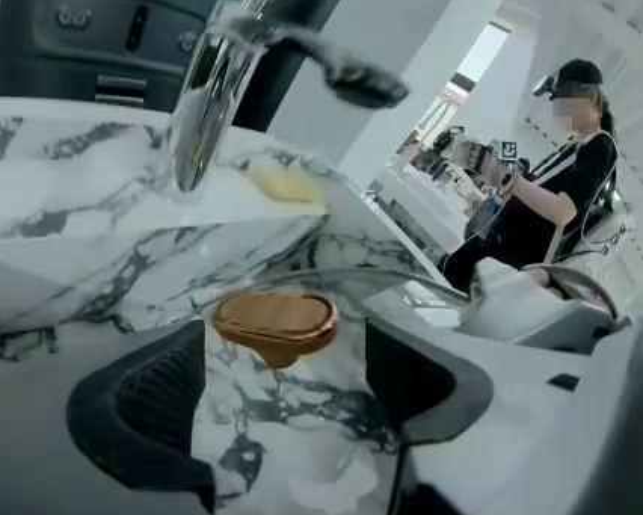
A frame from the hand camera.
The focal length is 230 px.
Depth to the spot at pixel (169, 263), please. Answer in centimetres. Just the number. 17.3
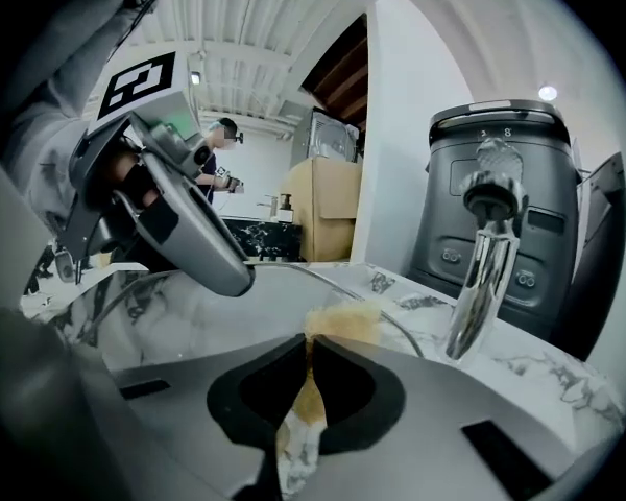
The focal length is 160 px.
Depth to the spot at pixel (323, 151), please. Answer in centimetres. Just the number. 149.7
